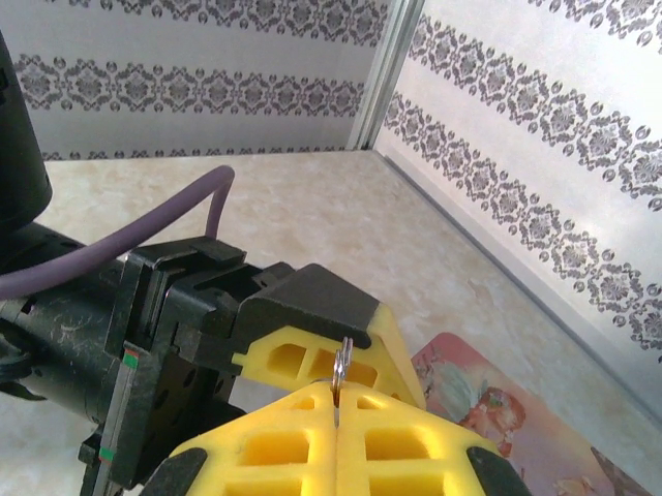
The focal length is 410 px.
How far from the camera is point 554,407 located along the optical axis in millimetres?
422

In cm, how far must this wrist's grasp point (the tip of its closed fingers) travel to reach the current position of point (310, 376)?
2.7

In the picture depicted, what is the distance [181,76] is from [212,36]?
2.92 inches

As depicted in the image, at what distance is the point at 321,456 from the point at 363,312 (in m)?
0.070

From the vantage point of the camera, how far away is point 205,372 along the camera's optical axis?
15.4 cm

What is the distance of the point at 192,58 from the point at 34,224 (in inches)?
20.49

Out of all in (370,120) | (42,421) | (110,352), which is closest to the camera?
(110,352)

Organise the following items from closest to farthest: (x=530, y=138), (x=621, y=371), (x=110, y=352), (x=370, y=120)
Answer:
(x=110, y=352)
(x=621, y=371)
(x=530, y=138)
(x=370, y=120)

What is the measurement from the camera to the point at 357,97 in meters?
0.779

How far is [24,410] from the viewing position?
29.6cm

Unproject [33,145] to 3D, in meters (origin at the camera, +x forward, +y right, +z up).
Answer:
(0.136, -0.101, 0.036)

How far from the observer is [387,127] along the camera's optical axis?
794 millimetres

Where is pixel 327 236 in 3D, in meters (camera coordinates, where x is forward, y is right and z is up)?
(0.546, -0.005, 0.022)

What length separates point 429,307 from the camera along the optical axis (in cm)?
49.0

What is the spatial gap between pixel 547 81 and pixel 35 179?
1.911ft

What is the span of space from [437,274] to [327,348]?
1.475 feet

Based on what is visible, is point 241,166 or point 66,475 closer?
point 66,475

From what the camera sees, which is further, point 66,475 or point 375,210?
point 375,210

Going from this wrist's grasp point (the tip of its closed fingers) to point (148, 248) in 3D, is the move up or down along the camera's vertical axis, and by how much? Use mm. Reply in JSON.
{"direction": "up", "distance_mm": 36}

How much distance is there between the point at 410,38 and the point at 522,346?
0.546 metres

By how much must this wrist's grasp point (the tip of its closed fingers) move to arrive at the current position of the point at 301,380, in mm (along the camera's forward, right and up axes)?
(25, -9, -2)

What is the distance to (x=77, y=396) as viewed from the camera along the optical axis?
13.3 cm

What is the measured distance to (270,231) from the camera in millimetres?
524

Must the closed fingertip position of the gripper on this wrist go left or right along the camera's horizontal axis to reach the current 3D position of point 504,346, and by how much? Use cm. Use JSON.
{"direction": "right", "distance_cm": 20.1}

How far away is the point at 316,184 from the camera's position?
2.097ft

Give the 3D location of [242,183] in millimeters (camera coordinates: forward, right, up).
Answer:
(590, -128, 100)

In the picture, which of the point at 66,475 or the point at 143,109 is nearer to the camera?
the point at 66,475
